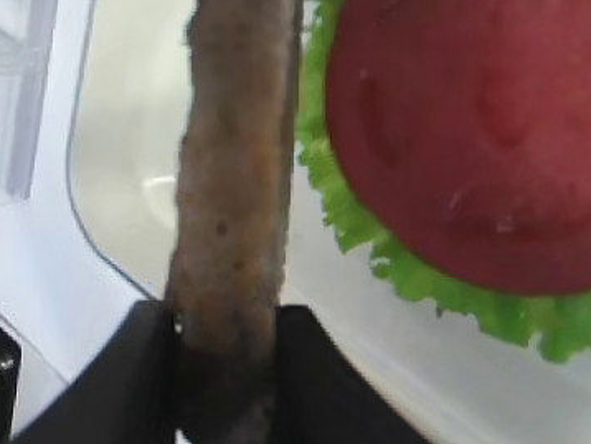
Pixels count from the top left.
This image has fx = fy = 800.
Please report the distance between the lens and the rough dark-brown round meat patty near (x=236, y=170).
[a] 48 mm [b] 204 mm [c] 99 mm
c
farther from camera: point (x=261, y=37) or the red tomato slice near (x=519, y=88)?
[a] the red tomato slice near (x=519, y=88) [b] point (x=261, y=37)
a
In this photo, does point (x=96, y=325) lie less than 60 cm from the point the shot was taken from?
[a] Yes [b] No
a
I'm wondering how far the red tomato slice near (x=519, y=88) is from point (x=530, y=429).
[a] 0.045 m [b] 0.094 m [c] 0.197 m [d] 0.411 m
b
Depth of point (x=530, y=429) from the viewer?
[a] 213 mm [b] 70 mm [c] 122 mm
a
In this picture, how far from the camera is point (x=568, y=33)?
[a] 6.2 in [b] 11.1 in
a
